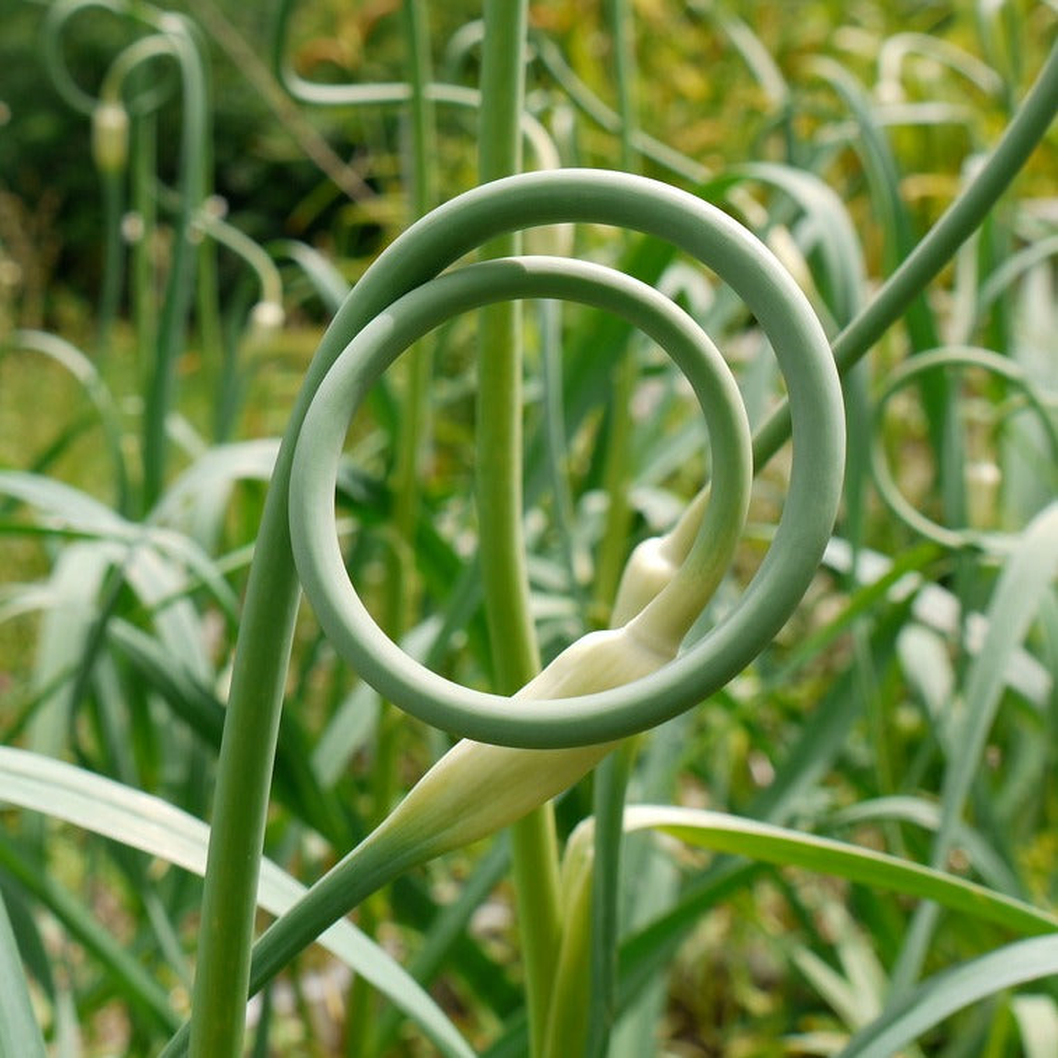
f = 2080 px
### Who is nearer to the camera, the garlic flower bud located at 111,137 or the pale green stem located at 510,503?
Closer: the pale green stem

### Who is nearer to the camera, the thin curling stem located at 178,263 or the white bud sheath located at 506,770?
Closer: the white bud sheath

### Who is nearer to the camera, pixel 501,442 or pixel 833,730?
Closer: pixel 501,442

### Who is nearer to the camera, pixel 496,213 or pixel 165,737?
Closer: pixel 496,213

